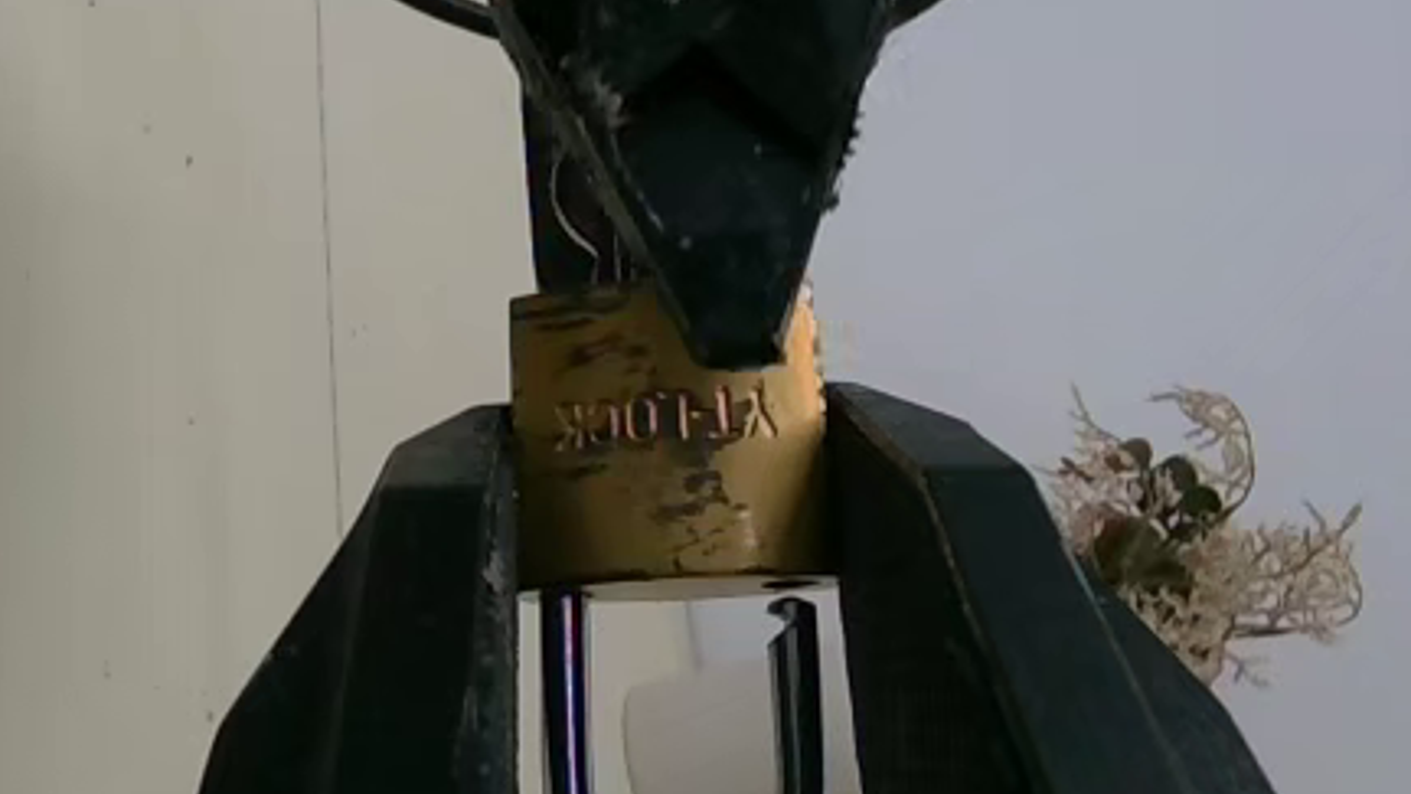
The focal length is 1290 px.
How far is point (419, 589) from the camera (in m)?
0.072
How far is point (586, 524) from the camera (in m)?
0.093
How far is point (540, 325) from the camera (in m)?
0.095
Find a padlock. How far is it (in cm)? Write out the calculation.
Pixel: (664, 465)
Endpoints: (514, 432), (824, 432)
Apparent size = 824 - 514 = 310 px
Physical size: about 2.2 cm
Depth = focal length * physical size / apparent size = 1290 * 2.2 / 310 = 9.2 cm
